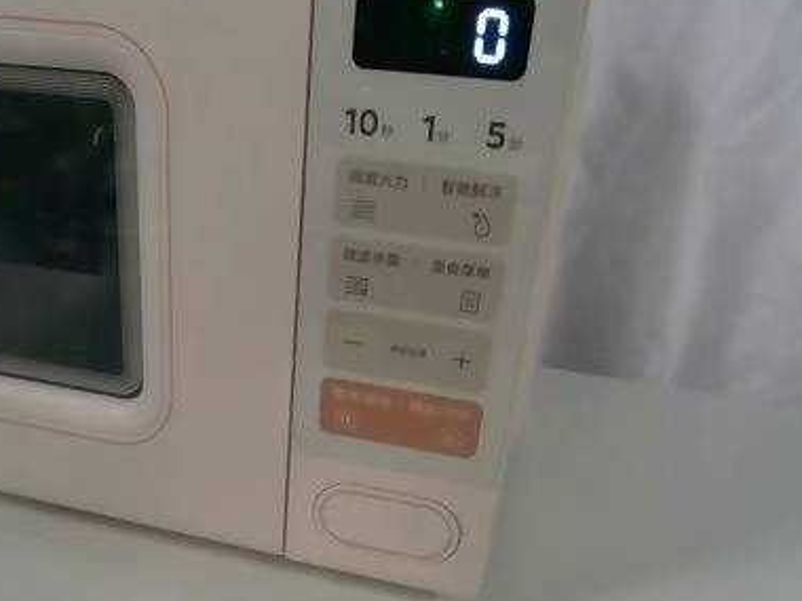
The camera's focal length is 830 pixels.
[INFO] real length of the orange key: 60 millimeters
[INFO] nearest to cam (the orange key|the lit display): the lit display
